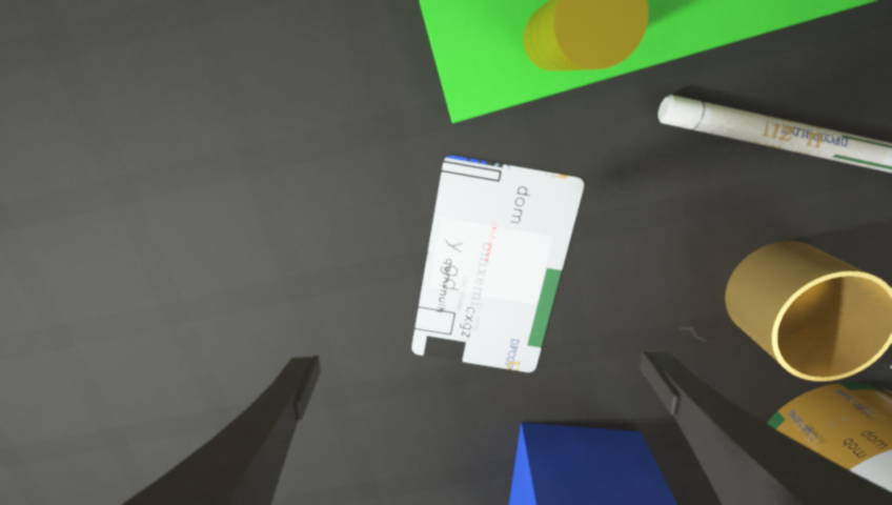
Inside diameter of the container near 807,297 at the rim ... 39 mm
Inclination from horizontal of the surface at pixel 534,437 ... 90°
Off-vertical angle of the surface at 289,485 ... 90°
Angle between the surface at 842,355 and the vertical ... 0°
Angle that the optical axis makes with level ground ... 71°
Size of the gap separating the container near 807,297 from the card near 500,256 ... 67 mm
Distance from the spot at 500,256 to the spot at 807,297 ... 124 mm
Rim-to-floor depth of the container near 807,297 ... 30 mm
